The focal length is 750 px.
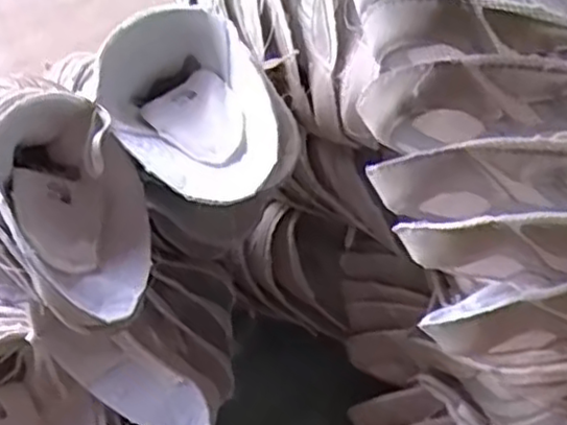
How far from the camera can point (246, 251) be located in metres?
0.897

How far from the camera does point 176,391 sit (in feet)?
2.618

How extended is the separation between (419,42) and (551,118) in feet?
0.327

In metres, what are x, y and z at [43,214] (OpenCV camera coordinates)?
(-0.209, 0.002, 0.641)

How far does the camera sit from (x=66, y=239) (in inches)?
25.19

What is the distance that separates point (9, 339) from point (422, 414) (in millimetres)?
432

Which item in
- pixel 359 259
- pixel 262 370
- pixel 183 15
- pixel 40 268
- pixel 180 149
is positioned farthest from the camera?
pixel 262 370

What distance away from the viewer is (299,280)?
35.46 inches

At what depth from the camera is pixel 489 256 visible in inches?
19.69

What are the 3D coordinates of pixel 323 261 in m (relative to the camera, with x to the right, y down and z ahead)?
(0.047, 0.059, 0.904)

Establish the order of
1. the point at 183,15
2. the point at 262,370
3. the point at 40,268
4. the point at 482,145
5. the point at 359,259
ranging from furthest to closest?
the point at 262,370 → the point at 359,259 → the point at 183,15 → the point at 40,268 → the point at 482,145

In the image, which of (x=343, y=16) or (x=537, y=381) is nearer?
(x=537, y=381)

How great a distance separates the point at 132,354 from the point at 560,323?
0.471 metres

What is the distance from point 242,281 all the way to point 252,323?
0.062 meters

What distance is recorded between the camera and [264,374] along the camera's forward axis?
0.942 meters

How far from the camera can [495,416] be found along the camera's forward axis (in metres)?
0.650

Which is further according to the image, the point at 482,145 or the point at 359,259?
the point at 359,259

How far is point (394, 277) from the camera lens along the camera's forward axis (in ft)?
2.677

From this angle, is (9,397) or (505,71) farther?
(9,397)

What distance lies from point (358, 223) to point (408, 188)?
316mm

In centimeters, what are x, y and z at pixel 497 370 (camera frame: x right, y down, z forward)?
(17.1, 12.6, 61.5)

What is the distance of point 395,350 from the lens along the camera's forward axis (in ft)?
2.570

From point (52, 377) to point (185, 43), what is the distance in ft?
1.262
